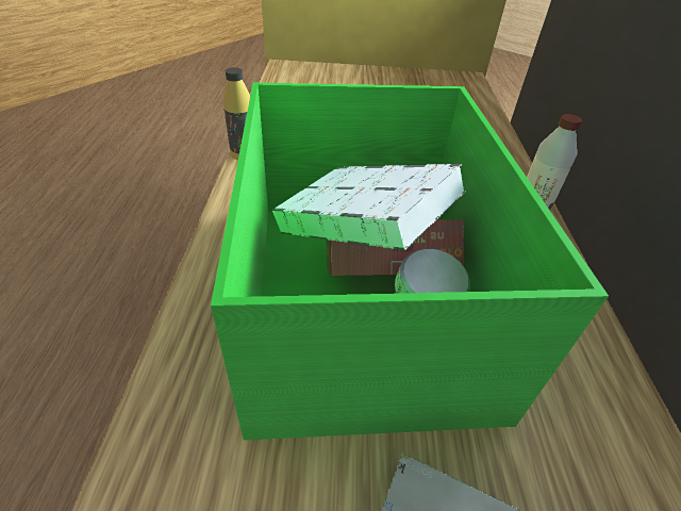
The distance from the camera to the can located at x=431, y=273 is 0.507 m.
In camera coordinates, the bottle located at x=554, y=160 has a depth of 0.687 m.
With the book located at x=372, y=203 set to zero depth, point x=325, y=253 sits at 0.208 m.
